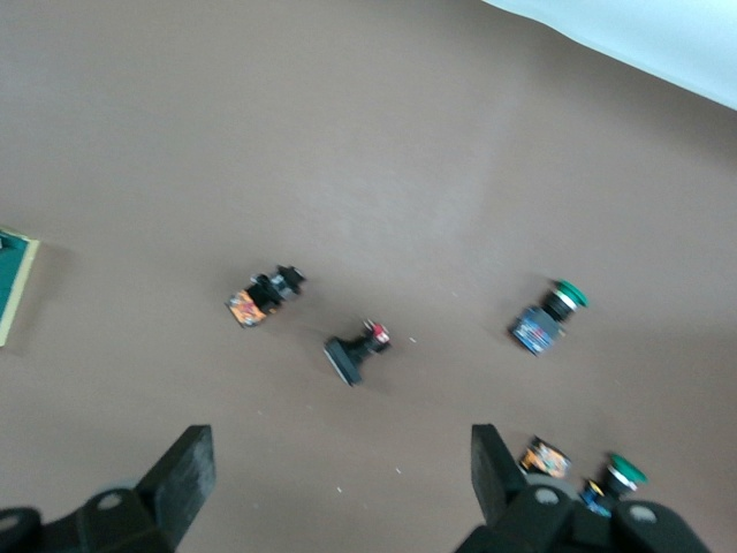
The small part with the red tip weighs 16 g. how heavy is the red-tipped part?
16 g
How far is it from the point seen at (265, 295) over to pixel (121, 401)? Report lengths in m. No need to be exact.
0.20 m
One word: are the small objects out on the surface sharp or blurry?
Sharp
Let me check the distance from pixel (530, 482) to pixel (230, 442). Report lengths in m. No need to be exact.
0.43 m
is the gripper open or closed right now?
Open
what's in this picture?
A wrist-camera view of a grey-beige surface with several small dark objects scattered on it, some with green tops, and black gripper fingers along the bottom edge.
